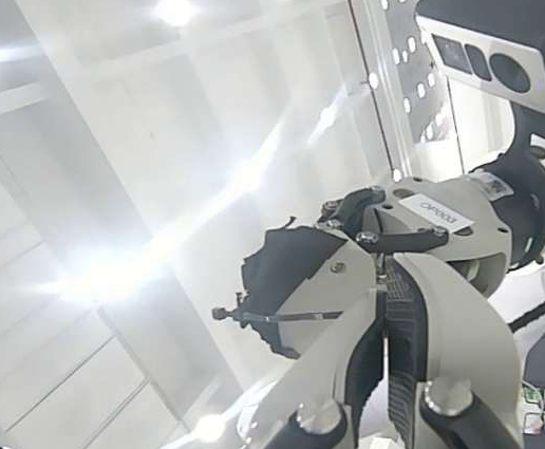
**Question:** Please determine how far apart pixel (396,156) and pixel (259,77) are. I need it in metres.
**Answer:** 2.66m.

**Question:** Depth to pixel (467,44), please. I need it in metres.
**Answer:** 0.18m.

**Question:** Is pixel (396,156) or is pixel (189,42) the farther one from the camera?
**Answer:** Pixel (396,156).

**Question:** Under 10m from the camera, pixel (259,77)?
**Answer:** Yes.

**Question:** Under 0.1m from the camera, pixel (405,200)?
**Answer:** No.

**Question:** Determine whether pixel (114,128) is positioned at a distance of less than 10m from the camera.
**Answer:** Yes.

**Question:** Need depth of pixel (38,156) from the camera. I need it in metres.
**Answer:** 5.02m.

